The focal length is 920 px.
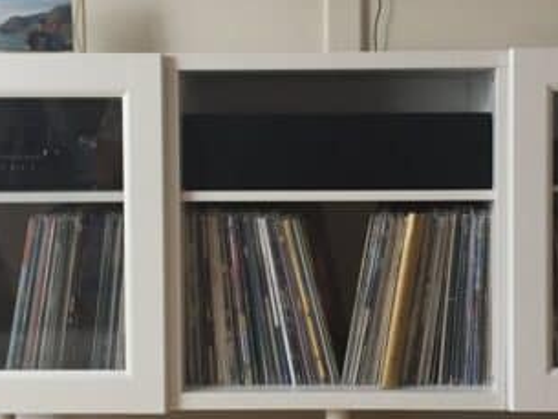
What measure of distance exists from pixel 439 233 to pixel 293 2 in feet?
2.00

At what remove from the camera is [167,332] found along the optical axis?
1.50 metres

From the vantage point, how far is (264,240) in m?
1.53

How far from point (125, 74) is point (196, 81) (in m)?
0.14

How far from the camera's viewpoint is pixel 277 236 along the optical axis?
1530 millimetres

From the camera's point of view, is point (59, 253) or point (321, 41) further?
point (321, 41)

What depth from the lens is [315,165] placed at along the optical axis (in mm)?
1494

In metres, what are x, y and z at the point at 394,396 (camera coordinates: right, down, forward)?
(0.19, 0.30, 1.50)

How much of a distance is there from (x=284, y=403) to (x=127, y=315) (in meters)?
0.29

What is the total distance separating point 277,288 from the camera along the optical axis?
5.04 feet

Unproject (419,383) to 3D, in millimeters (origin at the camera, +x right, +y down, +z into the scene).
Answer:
(233, 286, 1523)

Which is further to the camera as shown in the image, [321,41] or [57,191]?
[321,41]

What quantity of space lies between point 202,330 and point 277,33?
0.65 metres

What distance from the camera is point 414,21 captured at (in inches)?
72.2

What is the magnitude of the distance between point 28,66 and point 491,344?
0.87 m

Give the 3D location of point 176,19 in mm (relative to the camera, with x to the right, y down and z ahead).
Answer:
(-206, -384, 1855)

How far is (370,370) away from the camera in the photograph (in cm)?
153

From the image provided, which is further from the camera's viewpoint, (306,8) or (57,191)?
(306,8)

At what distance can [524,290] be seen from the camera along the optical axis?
57.2 inches

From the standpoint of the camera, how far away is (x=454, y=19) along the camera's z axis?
72.0 inches

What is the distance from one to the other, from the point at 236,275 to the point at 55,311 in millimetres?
307
